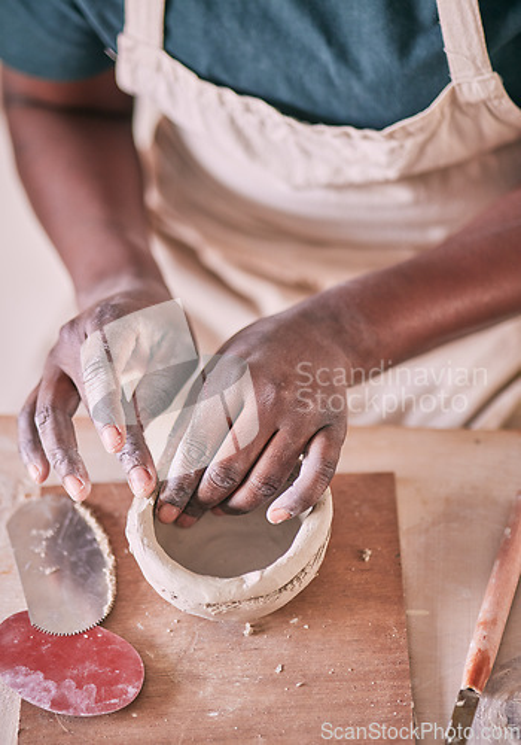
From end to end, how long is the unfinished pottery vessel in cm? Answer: Approximately 11.6 centimeters.
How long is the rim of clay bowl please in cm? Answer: Approximately 11.0 centimeters.
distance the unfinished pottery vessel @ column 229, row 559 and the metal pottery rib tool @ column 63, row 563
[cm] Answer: Approximately 11.0 centimeters.
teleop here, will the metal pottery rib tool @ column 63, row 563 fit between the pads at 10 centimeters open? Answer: Yes.
